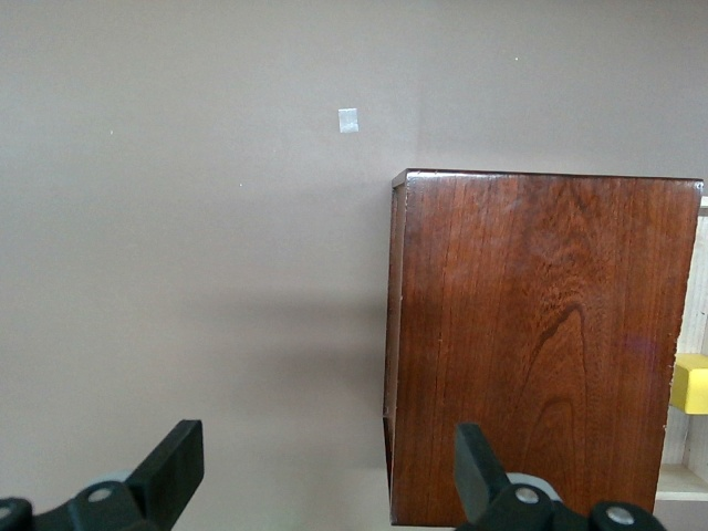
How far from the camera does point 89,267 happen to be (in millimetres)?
595

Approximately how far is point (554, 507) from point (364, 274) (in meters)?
0.495

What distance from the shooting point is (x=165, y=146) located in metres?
0.569

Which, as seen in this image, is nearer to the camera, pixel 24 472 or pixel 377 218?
pixel 377 218

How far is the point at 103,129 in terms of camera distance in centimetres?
56.6

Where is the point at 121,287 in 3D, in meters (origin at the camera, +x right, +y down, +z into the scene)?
(-0.332, 0.024, 0.599)

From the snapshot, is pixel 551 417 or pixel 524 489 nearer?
pixel 524 489

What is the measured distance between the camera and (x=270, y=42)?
21.52 inches

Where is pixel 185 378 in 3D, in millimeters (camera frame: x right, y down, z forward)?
(-249, 157, 619)

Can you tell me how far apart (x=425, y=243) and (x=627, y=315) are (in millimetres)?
195

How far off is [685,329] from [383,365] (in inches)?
14.37

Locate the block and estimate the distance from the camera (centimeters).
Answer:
(690, 384), 43.5 centimeters

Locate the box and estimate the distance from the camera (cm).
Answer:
(543, 332), 38.6 cm

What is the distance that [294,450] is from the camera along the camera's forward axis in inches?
24.96

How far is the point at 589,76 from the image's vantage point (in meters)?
0.549

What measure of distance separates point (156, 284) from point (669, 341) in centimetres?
60.5

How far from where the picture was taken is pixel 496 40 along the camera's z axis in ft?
1.783

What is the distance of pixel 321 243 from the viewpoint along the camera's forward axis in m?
0.586
